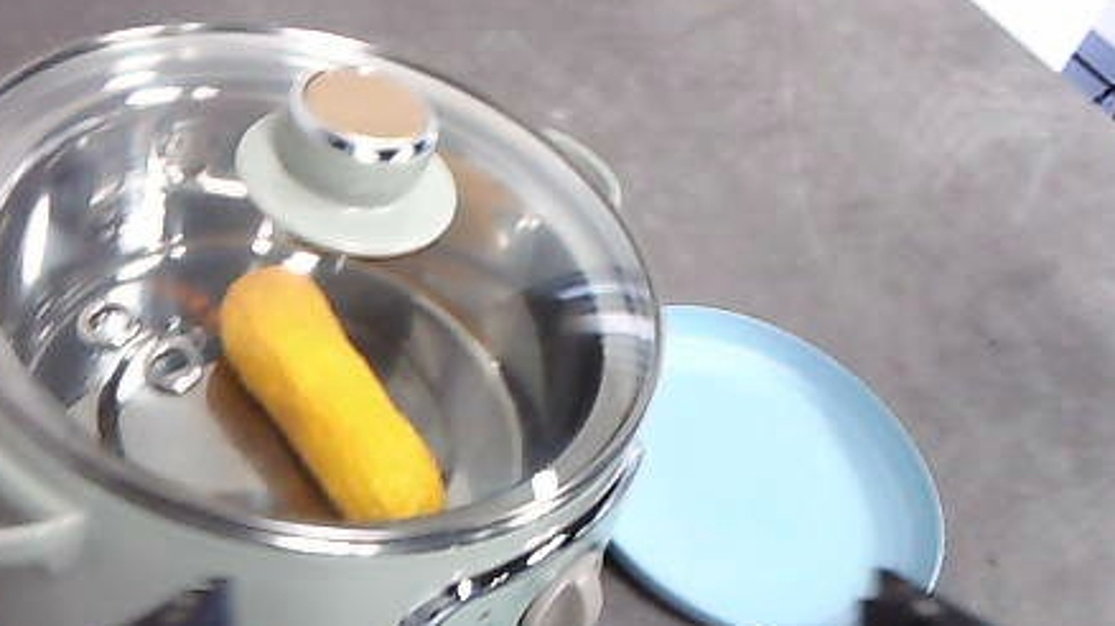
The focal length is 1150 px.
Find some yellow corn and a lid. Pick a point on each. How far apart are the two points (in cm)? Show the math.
Yellow corn: at (332, 395), depth ≈ 41.3 cm
Lid: at (291, 276), depth ≈ 45.1 cm
Gap in the image plane ≈ 5.2 cm
Depth gap = 45.1 − 41.3 = 3.8 cm
Total distance = √(gap in the image plane² + depth gap²) = √(5.2² + 3.8²) = 6.4 cm
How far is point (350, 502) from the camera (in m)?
0.400
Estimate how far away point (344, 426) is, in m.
0.406
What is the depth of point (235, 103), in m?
0.442
